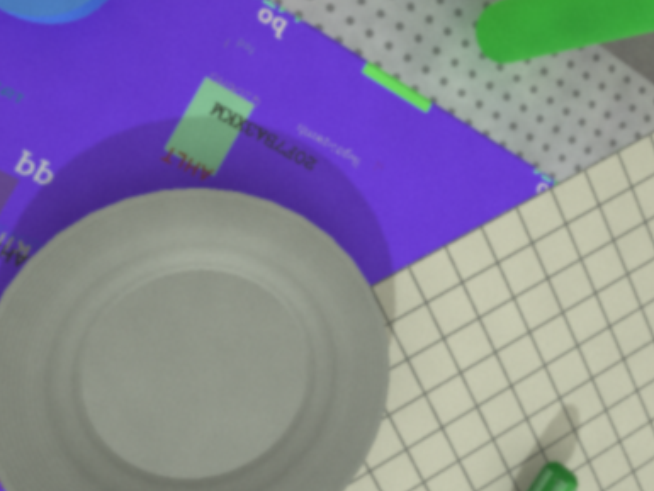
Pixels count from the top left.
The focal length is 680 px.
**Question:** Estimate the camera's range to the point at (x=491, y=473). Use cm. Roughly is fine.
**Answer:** approx. 37 cm

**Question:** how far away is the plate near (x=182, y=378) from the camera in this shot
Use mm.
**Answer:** approx. 329 mm

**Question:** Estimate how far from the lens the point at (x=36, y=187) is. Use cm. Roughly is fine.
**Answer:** approx. 31 cm

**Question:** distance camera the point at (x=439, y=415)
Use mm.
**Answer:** approx. 356 mm

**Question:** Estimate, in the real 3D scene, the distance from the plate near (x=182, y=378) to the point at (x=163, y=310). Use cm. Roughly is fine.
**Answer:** approx. 3 cm

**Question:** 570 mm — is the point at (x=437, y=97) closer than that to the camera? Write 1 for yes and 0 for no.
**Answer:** 0

